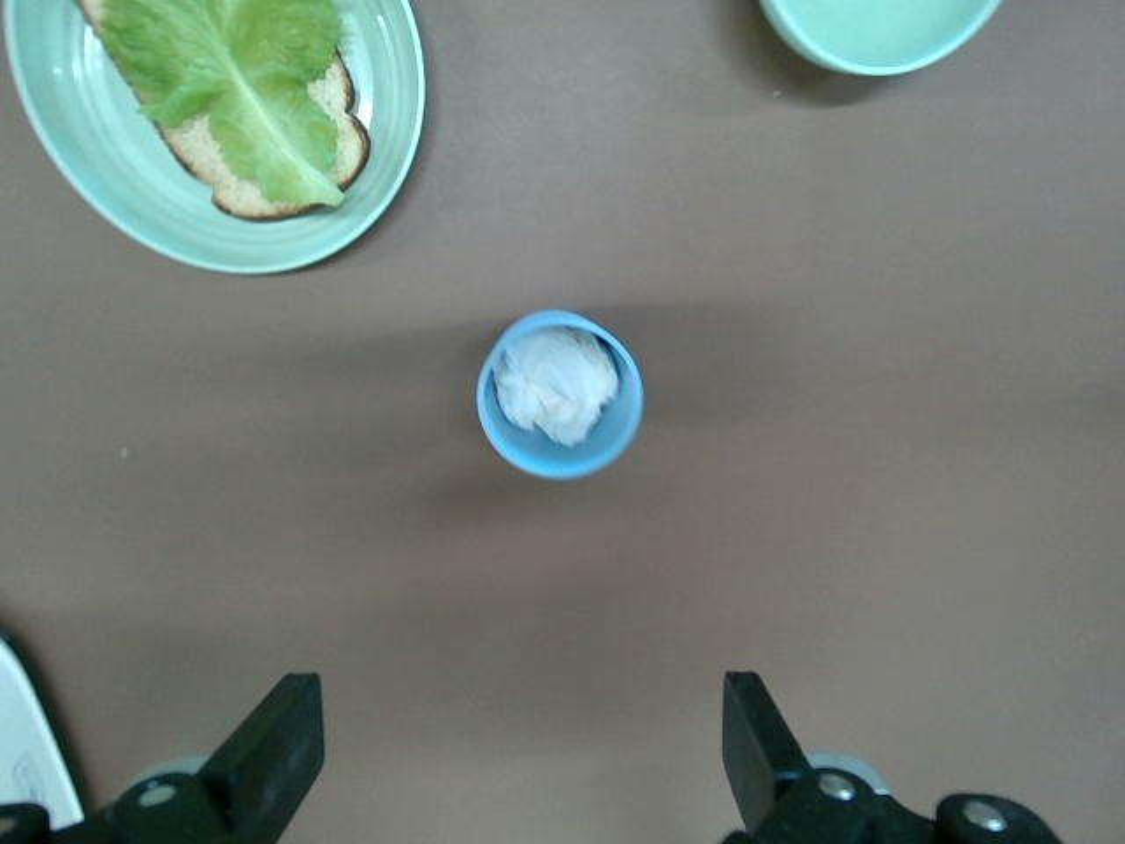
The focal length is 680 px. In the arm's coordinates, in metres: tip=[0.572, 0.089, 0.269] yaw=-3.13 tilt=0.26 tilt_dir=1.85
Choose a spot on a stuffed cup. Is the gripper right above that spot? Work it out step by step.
Stuffed cup: at (559, 394)
Where the gripper would land: (519, 409)
Gap right in the picture ≈ 0.022 m
Gap up in the picture ≈ 0.008 m
Picture right, in the arm's axes = (cos(yaw), sin(yaw)) = (cos(-3.13), sin(-3.13)) = (-1.000, -0.012)
Picture up, in the arm's axes = (-sin(yaw), cos(yaw)) = (0.012, -1.000)
Move = gap right × picture right + gap up × picture up = 0.022 × (-1.000, -0.012) + 0.008 × (0.012, -1.000) = (-0.022, -0.008) m
Goal = tip + move = (0.572, 0.089) + (-0.022, -0.008) = (0.550, 0.081) m
Distance to move = √((-0.022)² + (-0.008)²) = 0.023 m
Lined up (within 0.02 m)? 0.023 ≥ 0.02, so no
